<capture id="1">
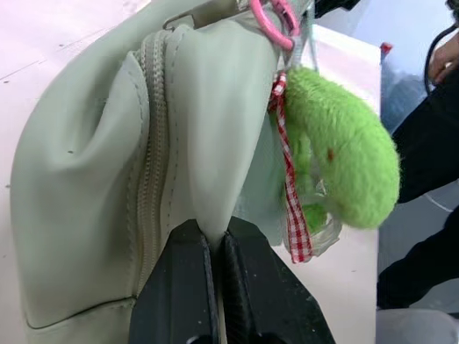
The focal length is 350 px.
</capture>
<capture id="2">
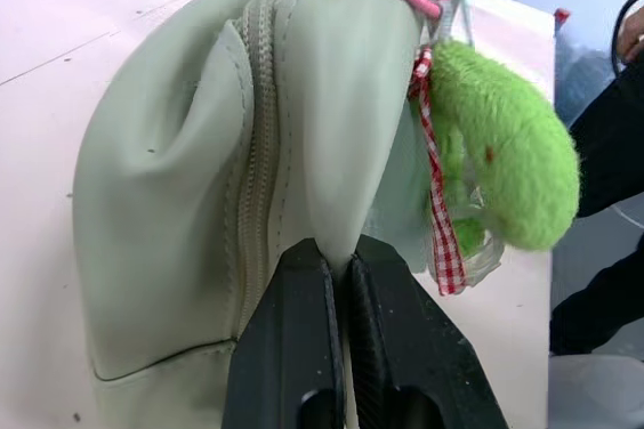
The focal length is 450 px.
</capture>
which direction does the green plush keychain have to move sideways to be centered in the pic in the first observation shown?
left
